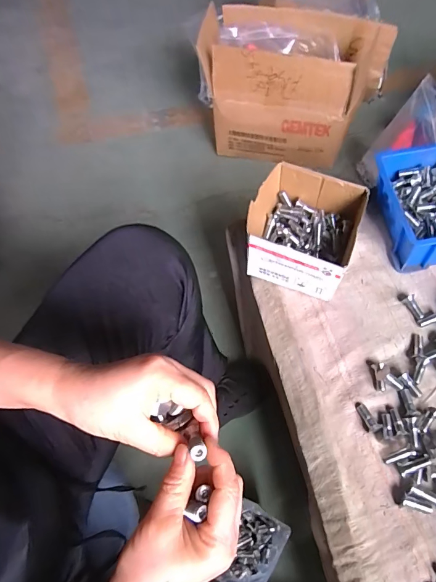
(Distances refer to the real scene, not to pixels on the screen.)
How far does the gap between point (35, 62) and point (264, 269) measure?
132.3cm

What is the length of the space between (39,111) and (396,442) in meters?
1.411

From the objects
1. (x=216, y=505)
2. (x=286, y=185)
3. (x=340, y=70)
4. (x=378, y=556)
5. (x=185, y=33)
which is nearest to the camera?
(x=216, y=505)

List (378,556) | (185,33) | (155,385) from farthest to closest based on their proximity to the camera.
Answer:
(185,33)
(378,556)
(155,385)

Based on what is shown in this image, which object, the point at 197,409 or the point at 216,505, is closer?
the point at 216,505

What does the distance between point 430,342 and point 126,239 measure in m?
0.413

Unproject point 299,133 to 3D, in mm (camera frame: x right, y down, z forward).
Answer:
(229, -414, 1031)

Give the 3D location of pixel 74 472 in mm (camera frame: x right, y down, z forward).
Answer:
(-160, 209, 414)

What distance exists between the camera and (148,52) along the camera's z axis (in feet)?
4.972

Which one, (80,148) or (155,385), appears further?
(80,148)

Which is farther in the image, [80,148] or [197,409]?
[80,148]

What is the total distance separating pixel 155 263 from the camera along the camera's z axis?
16.94 inches

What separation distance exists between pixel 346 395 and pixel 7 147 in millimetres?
1271

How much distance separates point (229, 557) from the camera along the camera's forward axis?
0.214m

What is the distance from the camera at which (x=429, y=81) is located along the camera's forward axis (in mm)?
860

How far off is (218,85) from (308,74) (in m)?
0.221

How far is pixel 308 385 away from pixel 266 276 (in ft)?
0.540

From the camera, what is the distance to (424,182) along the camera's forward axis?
0.546 meters

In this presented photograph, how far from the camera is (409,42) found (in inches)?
61.87

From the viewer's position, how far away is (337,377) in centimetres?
44.5

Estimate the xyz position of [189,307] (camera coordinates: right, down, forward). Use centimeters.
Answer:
(-3.3, 2.5, 46.4)

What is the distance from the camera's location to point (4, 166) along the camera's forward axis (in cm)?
123.4

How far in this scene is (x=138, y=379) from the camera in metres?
0.260
